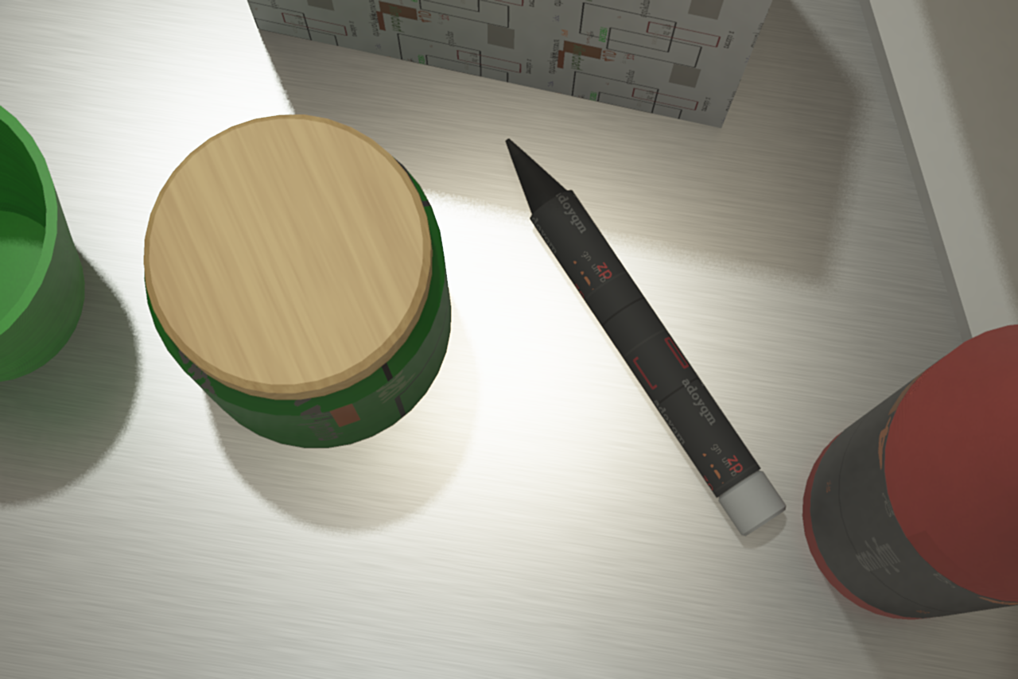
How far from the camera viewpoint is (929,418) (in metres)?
0.412

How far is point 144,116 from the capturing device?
1.906ft

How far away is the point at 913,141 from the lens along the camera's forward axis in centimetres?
56.9

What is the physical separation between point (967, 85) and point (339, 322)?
23.1cm

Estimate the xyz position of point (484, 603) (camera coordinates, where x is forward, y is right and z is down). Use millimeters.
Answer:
(551, -8, 82)

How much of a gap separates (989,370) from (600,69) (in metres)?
0.192

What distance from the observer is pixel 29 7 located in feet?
1.928

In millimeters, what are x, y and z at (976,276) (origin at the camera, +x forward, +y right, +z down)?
(560, 148, -20)

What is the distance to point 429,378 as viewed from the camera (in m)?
0.545

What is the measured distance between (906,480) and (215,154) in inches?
7.94

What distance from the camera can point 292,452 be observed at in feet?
1.837

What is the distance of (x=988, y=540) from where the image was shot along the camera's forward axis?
1.317ft

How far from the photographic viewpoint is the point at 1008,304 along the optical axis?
559 millimetres

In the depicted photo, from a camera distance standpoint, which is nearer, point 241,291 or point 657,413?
point 241,291

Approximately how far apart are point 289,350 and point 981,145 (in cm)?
24.1

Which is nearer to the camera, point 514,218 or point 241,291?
point 241,291
